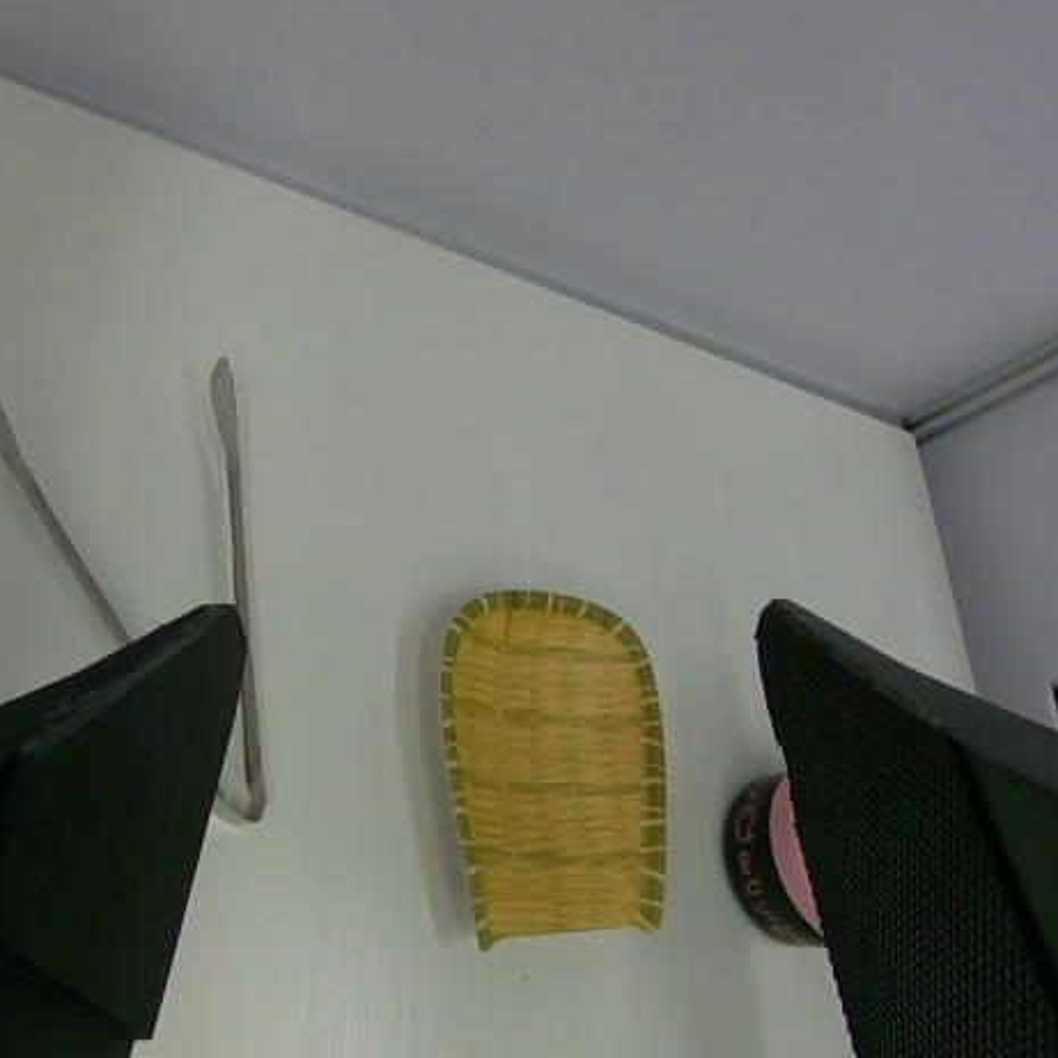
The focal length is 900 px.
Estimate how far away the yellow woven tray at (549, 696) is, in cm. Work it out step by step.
Real size ≈ 20.8 cm
Edges: (537, 592), (575, 930)
Apparent size = √((575 − 537)² + (930 − 592)²) = 340 px
Distance from the camera = focal length × real size ÷ apparent size = 900 × 20.8 ÷ 340 = 55.1 cm
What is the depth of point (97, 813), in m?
0.098
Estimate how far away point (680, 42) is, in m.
0.593
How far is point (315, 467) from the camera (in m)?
0.591
